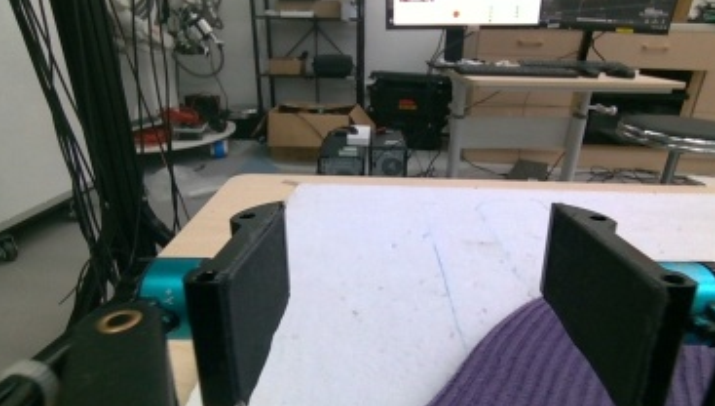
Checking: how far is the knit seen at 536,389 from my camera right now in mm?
About 184 mm.
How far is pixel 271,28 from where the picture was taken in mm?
About 3059 mm.
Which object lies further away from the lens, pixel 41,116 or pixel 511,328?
Pixel 41,116.
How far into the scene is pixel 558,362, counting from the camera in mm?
About 192 mm.
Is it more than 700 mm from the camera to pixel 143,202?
Yes.
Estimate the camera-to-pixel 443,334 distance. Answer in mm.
About 235 mm.
